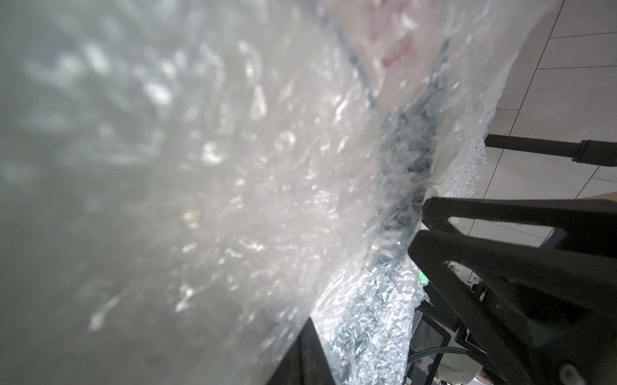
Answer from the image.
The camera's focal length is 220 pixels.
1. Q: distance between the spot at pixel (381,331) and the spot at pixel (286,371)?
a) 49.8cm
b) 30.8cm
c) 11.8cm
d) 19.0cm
c
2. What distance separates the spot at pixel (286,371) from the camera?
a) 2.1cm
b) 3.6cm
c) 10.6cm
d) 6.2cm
d
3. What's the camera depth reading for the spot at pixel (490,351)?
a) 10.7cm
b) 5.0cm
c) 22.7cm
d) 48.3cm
a
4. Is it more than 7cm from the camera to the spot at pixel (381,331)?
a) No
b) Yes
b
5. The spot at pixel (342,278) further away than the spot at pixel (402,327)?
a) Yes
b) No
b
